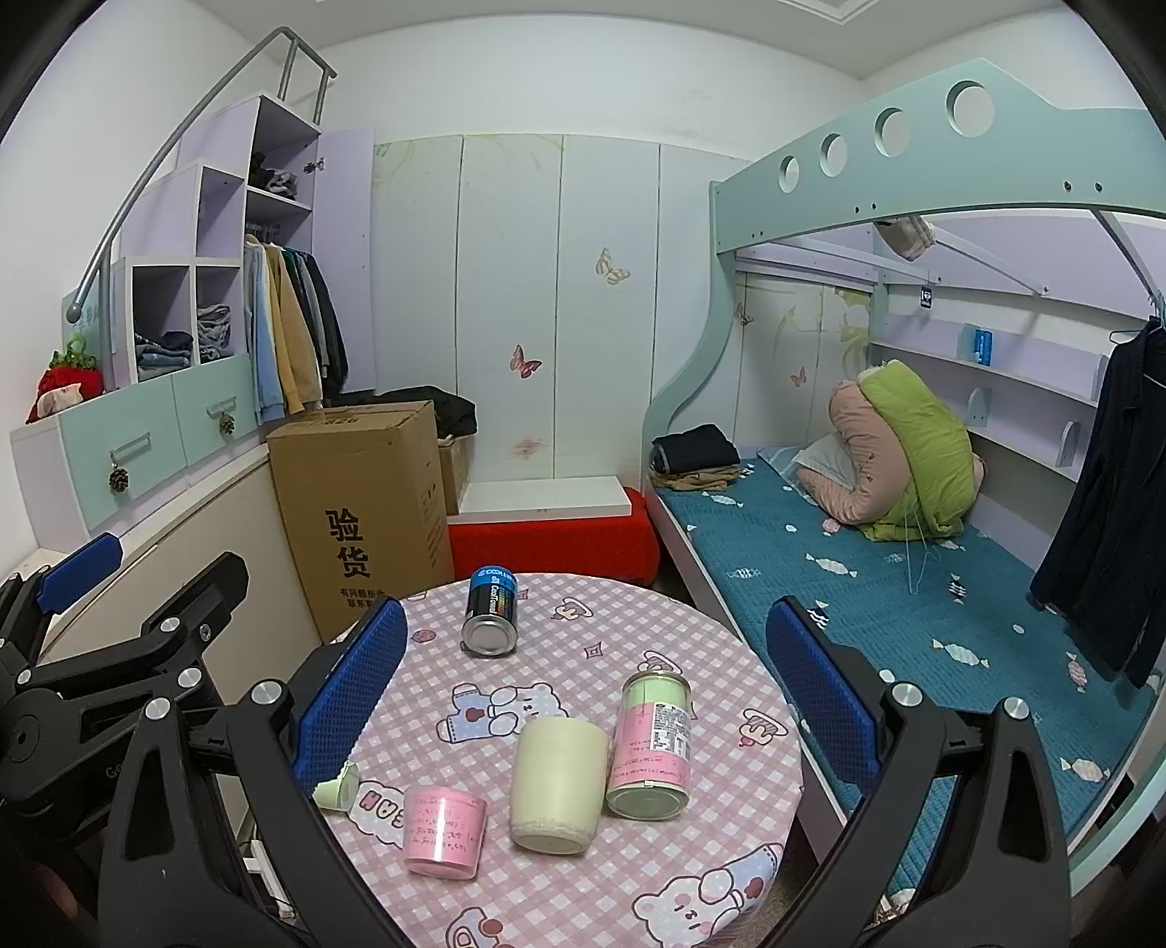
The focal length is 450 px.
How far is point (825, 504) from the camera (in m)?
1.467
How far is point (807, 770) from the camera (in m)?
0.569
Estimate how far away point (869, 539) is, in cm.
127.6
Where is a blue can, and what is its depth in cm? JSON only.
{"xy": [492, 630], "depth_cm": 48.2}
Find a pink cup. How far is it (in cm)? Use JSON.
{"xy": [443, 821], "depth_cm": 24.8}
